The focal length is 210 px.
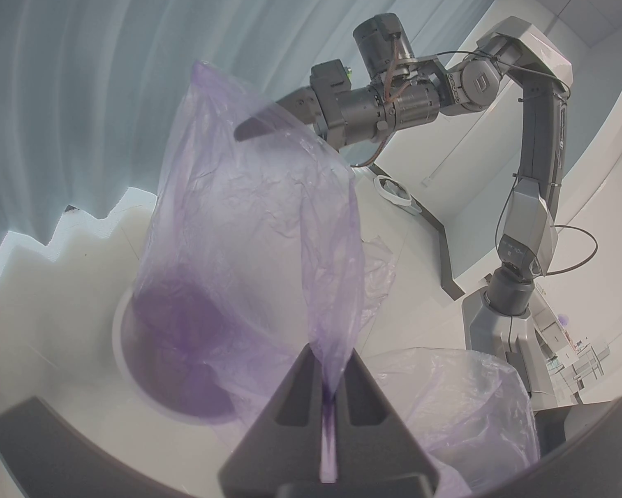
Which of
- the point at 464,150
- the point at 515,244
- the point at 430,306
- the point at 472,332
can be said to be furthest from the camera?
the point at 464,150

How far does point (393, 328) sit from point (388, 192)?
4.154 ft

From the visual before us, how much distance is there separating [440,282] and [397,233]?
0.448 meters

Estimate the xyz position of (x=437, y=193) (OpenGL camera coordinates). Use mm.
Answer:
(1259, 542, -1867)

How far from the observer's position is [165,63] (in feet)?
1.021

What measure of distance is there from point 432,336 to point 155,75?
53.09 inches

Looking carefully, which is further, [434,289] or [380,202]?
[380,202]

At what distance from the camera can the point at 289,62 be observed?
53.5 cm

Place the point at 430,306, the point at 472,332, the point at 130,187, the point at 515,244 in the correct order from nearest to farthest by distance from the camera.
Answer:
the point at 515,244
the point at 472,332
the point at 130,187
the point at 430,306

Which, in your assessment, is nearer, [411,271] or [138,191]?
[138,191]

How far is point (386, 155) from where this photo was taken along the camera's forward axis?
6.389ft

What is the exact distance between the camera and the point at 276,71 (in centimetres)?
51.3

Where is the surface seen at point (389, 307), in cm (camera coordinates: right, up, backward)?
(33.8, -25.8, -88.2)

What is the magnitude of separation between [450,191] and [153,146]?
2256 millimetres

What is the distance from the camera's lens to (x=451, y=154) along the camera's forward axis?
64.11 inches

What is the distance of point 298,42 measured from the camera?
481 mm

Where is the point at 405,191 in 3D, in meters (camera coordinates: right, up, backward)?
(0.914, 0.555, -1.909)

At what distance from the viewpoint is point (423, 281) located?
1.181 metres

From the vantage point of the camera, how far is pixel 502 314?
285mm

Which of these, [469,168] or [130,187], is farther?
[469,168]

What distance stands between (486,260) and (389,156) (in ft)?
4.556

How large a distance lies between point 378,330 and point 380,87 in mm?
763

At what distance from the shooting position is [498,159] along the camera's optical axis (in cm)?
140.1
